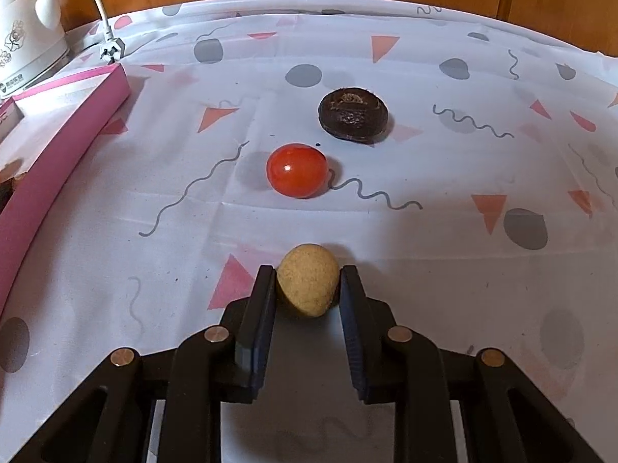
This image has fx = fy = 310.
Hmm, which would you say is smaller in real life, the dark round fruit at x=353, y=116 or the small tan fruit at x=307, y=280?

small tan fruit

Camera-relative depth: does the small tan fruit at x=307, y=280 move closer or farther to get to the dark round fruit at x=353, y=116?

farther

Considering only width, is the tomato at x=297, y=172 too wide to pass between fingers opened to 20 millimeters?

Yes

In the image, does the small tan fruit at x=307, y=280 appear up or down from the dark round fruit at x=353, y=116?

down

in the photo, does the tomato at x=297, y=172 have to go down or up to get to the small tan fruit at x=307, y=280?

down

